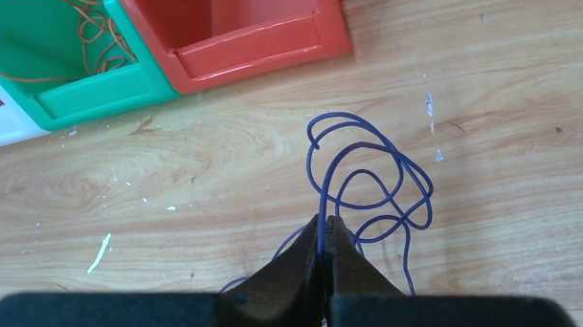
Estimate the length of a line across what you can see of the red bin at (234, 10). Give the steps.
Real size ≈ 12.4 cm
Edge pixels: (131, 20), (343, 20)
Size in pixels = 343 - 131 = 212 px
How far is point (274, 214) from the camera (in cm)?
26.5
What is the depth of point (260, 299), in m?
0.075
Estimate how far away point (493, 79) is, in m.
0.236
